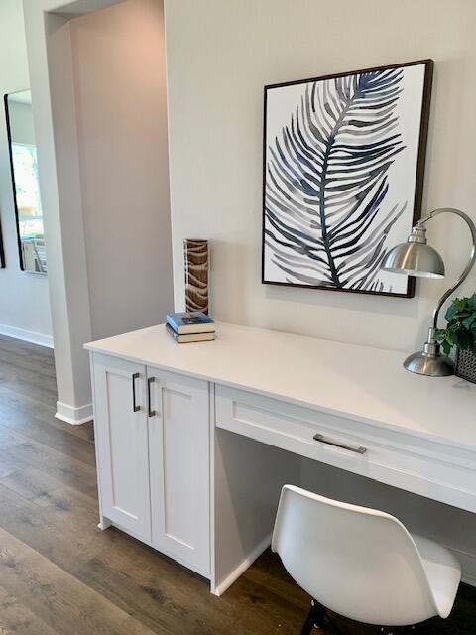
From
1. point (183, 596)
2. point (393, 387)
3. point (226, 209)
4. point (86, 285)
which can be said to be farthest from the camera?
point (86, 285)

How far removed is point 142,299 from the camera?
3.55 m

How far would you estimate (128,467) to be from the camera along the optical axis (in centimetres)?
190

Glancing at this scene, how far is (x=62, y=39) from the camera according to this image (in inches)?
107

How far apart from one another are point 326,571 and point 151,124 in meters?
3.15

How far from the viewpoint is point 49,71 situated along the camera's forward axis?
2689 millimetres

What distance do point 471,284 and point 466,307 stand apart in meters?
0.21

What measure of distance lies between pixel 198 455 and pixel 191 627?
0.57 m

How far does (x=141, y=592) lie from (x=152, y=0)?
138 inches

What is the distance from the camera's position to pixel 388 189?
1.64 m

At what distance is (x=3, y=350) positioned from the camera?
4.67m

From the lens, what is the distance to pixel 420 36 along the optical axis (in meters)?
1.52

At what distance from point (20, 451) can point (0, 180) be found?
315 centimetres

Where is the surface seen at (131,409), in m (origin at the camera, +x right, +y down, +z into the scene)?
(-0.41, 0.35, 1.82)

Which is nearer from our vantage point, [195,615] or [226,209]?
[195,615]

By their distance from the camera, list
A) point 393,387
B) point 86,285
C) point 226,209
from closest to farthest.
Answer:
1. point 393,387
2. point 226,209
3. point 86,285

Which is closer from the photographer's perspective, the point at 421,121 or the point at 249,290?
the point at 421,121

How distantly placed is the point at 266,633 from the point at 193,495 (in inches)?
19.8

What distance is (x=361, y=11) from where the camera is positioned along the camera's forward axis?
161cm

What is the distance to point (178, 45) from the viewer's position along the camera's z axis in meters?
2.08

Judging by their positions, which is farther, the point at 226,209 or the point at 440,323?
the point at 226,209

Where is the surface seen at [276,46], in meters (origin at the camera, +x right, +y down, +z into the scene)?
(0.15, -1.05, 1.83)

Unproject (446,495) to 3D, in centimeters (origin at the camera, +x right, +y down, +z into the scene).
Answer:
(51, 43, 115)
